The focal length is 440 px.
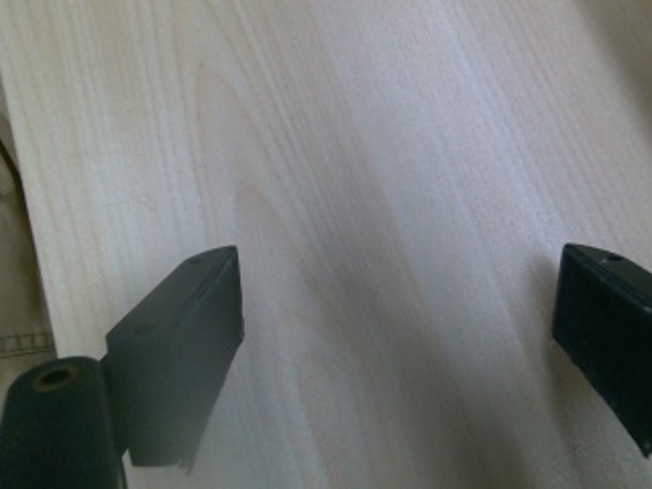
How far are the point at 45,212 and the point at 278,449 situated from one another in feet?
0.34

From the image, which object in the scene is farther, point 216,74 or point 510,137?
point 216,74

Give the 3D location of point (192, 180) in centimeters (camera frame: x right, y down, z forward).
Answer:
(-4.0, -1.9, 13.6)

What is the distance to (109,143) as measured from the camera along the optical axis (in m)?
0.15

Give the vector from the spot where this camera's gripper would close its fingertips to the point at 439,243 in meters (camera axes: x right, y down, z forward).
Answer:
(0.012, -0.007, 0.003)

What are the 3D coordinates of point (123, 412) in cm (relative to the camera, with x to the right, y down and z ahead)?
(-3.0, 2.5, 6.7)

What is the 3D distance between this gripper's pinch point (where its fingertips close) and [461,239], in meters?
0.02

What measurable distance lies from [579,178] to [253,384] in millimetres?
101

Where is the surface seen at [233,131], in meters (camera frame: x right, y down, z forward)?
(-0.027, -0.034, 0.135)

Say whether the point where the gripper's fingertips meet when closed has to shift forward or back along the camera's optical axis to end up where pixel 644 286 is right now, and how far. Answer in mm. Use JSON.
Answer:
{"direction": "back", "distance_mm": 43}

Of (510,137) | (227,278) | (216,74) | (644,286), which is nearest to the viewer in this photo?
(644,286)

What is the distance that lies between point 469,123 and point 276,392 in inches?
3.52

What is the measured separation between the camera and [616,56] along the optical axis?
10.9 centimetres

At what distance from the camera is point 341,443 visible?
114 mm

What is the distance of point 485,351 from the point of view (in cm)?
10.8

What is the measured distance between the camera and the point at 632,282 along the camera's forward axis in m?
0.07

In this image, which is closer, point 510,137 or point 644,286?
point 644,286

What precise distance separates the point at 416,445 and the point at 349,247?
0.05 meters

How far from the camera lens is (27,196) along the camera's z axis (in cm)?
15.0

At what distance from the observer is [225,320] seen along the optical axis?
0.300 feet

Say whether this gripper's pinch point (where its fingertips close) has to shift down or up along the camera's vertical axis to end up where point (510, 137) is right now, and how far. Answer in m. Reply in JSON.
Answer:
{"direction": "up", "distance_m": 0.035}

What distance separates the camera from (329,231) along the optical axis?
0.12 m

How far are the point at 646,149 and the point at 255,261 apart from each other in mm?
106

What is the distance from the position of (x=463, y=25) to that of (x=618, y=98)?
0.05m

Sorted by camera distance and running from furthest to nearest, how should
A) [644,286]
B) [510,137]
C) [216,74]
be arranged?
[216,74]
[510,137]
[644,286]

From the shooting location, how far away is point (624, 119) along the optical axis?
0.349 ft
